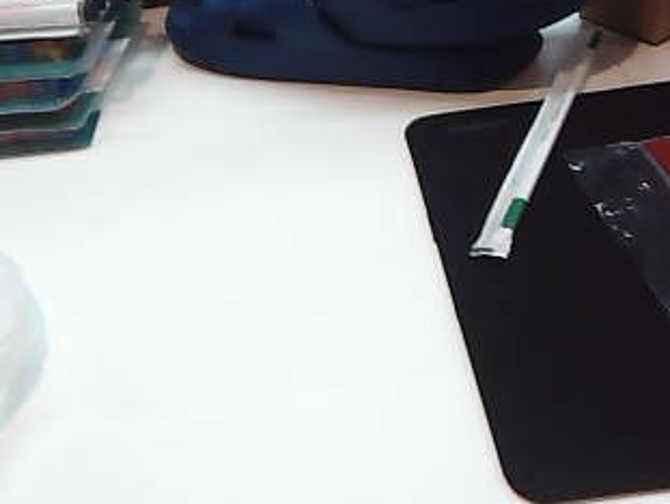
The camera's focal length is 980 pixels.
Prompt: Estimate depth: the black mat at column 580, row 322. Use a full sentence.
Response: Seen from the camera, the black mat at column 580, row 322 lies at a depth of 44.6cm.

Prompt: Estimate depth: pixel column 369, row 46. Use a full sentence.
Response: Seen from the camera, pixel column 369, row 46 lies at a depth of 62.6cm.

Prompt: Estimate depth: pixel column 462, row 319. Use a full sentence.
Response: Seen from the camera, pixel column 462, row 319 lies at a depth of 45.6cm.

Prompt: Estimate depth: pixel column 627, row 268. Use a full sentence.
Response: Seen from the camera, pixel column 627, row 268 lies at a depth of 46.9cm.

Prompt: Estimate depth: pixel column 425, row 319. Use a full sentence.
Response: Seen from the camera, pixel column 425, row 319 lies at a depth of 46.2cm.

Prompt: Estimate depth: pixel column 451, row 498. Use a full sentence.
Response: Seen from the camera, pixel column 451, row 498 lies at a depth of 38.2cm.

